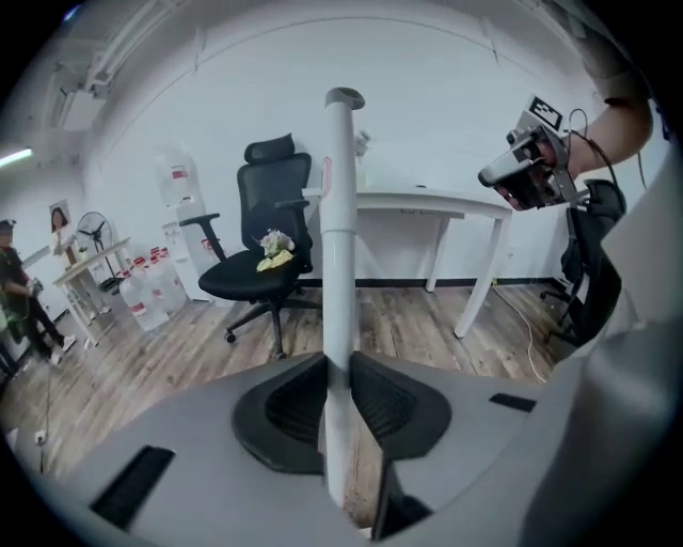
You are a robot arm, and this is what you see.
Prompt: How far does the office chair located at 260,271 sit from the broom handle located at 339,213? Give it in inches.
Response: About 27.3 inches, straight-line.

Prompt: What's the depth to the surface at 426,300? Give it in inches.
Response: 45.8 inches.

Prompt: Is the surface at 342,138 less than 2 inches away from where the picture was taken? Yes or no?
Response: No.

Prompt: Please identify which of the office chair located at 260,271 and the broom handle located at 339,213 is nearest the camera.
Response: It's the broom handle.

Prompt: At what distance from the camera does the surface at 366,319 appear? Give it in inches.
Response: I'd say 40.8 inches.

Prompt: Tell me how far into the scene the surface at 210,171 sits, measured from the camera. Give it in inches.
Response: Its depth is about 37.7 inches.

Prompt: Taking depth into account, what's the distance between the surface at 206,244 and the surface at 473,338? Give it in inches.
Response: Best guess: 78.0 inches.

